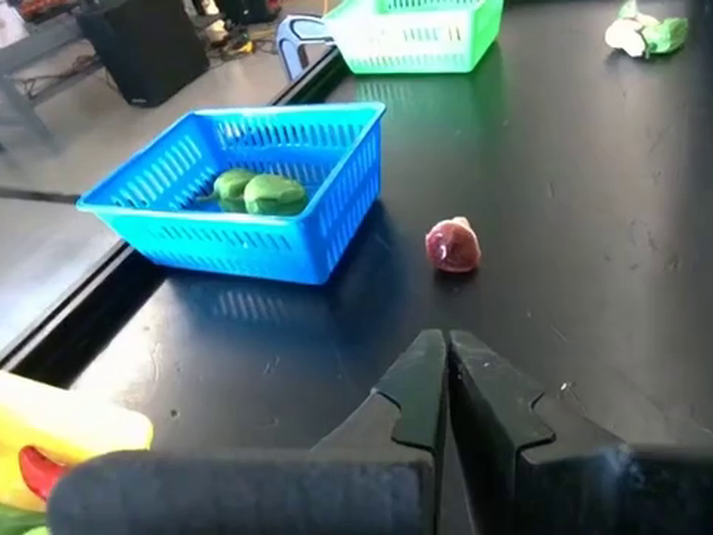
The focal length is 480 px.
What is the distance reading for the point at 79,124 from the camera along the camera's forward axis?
334.7 cm

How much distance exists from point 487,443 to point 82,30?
147.87 inches

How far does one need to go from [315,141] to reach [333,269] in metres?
0.096

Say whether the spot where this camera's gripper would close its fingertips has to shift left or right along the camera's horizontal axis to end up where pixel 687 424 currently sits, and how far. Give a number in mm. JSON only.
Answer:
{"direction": "right", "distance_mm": 99}

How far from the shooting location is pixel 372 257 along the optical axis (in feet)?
0.895

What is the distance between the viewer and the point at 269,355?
23.9 centimetres

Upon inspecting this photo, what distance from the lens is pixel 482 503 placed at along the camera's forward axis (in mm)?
74

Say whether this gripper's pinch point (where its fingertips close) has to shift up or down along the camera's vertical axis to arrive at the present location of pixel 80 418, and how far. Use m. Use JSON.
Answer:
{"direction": "down", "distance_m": 0.030}

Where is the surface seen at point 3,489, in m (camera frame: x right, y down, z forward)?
(-0.151, 0.096, 0.222)

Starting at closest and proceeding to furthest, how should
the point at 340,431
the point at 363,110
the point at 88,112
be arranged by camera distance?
the point at 340,431 < the point at 363,110 < the point at 88,112

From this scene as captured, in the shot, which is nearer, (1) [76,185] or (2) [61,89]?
(1) [76,185]

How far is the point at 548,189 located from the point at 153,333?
0.240 m

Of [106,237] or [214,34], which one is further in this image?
[214,34]

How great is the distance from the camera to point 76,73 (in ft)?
11.714

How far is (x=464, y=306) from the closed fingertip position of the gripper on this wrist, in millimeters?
125

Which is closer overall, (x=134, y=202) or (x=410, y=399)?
(x=410, y=399)

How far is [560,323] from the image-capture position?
208 millimetres

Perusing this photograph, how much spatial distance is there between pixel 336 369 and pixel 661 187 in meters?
0.205

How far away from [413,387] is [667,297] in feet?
0.599

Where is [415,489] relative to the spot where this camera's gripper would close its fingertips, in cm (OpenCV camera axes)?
(-1.7, -0.4, -7.3)

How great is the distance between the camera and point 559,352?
19.7 centimetres

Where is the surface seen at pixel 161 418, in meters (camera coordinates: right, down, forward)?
(-0.088, 0.069, 0.228)

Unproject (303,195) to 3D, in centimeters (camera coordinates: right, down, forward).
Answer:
(-3.3, -4.7, 31.8)

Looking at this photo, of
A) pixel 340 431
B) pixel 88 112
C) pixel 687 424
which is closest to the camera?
pixel 340 431

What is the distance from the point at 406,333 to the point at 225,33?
428.4cm

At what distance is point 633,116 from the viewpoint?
313 mm

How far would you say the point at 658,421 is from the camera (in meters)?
0.165
